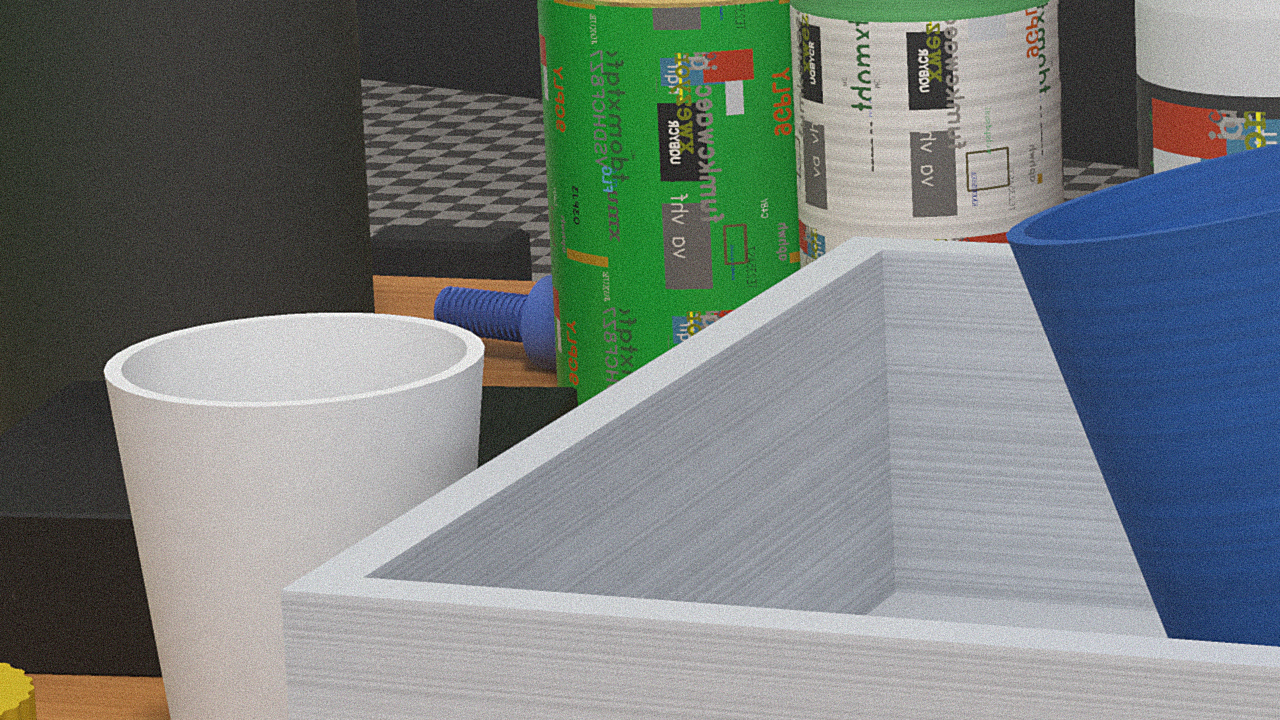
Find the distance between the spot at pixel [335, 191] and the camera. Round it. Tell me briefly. I'd estimate 129 cm.
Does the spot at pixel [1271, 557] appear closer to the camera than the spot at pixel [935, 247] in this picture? Yes
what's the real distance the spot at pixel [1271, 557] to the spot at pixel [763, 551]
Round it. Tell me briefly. Close to 21 cm.
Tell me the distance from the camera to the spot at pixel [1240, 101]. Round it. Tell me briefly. I'd say 115 cm.
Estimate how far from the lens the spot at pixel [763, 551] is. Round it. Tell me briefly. 107 cm.
